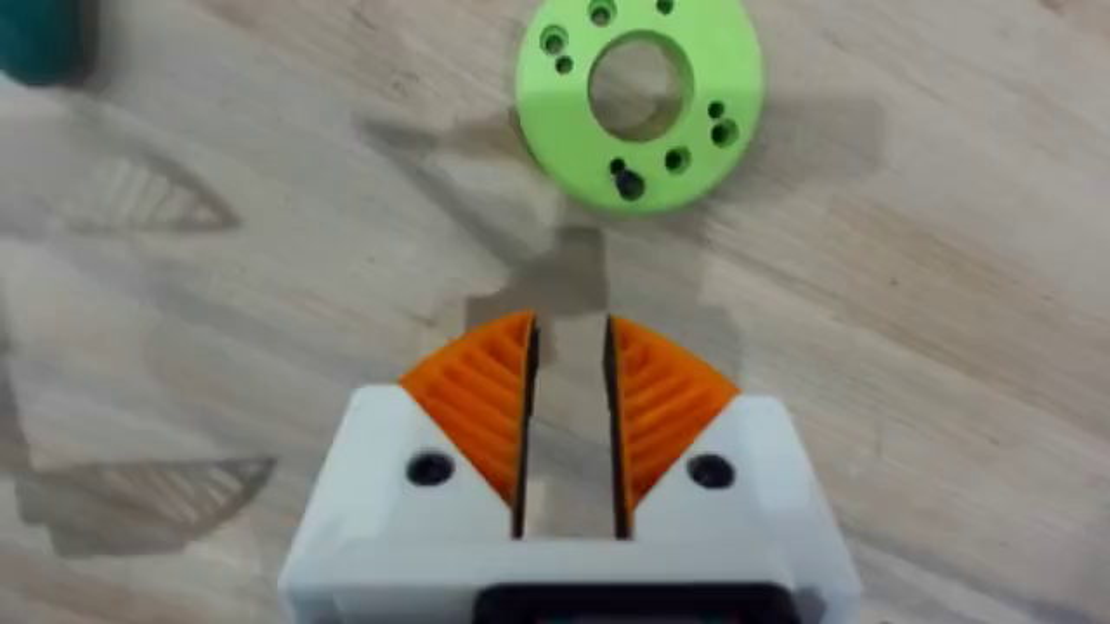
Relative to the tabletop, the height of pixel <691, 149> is 20 mm.
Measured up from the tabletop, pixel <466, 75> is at 0 mm.
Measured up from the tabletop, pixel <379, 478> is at 155 mm.
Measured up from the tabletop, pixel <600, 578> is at 181 mm.
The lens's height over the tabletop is 254 mm.
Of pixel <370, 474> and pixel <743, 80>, pixel <370, 474> is higher.
